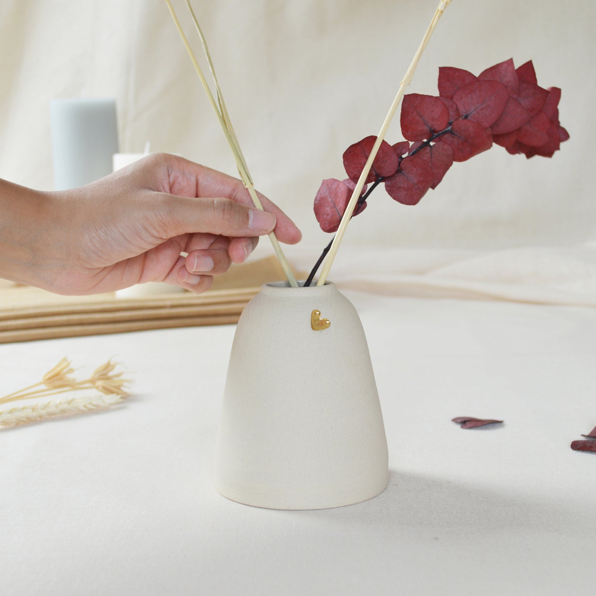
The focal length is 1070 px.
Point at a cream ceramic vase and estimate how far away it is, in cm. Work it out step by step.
Position in the image: (301, 405)
Endpoints: (299, 287), (302, 507)
Apparent size = √((302 - 299)² + (507 - 287)²) = 220 px
Physical size ≈ 10.6 cm
Depth = focal length · physical size / apparent size = 1070 · 10.6 / 220 = 51.6 cm
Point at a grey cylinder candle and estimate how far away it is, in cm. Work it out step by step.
Position in the image: (82, 140)
Endpoints: (74, 187), (89, 99)
Apparent size = √((89 - 74)² + (187 - 99)²) = 89 px
Physical size ≈ 9.0 cm
Depth = focal length · physical size / apparent size = 1070 · 9.0 / 89 = 108.2 cm
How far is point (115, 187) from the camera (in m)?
0.595
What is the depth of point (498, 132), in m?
0.527
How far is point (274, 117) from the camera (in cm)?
139.2
